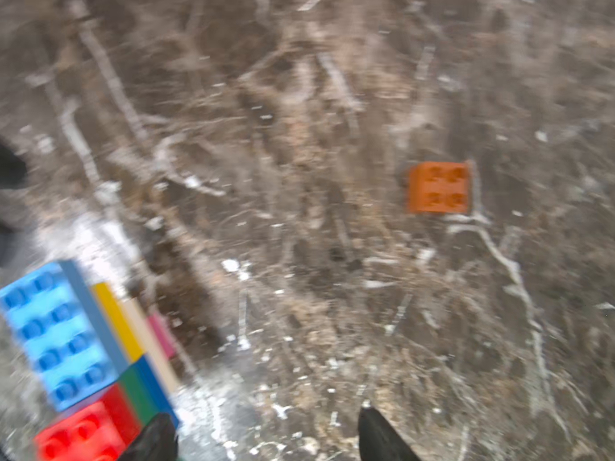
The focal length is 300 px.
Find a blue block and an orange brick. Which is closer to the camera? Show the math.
Blue block: at (89, 353), depth ≈ 14.8 cm
Orange brick: at (440, 188), depth ≈ 20.7 cm
Compare the depths: 14.8 < 20.7
Answer: blue block
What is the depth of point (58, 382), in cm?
14.7
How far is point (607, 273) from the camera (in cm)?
23.6
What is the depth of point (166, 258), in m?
0.223
